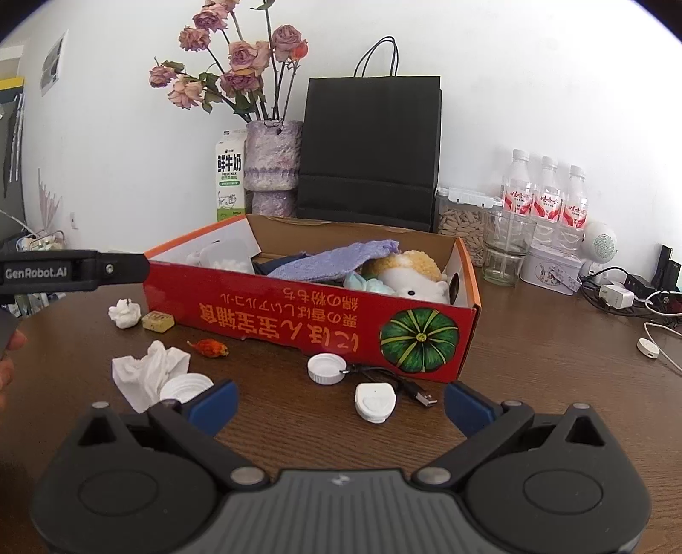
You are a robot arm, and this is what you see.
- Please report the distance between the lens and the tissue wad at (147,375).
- 7.9 inches
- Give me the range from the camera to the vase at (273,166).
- 22.4 inches
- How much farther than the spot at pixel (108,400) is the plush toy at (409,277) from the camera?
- 4.5 inches
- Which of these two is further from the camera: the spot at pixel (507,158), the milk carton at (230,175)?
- the milk carton at (230,175)
